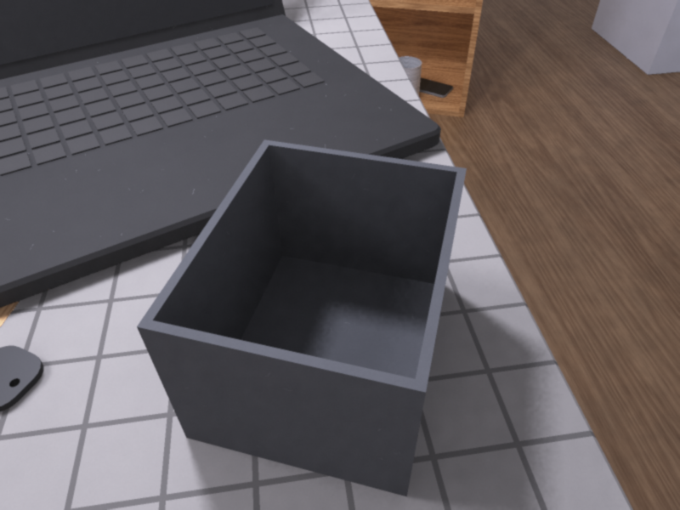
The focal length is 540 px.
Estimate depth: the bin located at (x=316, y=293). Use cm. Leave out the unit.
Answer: 24.5
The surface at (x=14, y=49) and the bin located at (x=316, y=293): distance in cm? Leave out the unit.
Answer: 30.5
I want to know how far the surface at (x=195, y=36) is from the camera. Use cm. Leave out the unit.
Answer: 43.0
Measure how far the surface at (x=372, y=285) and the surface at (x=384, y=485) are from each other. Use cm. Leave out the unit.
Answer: 9.2
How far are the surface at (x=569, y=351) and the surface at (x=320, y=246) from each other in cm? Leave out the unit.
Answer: 88.3
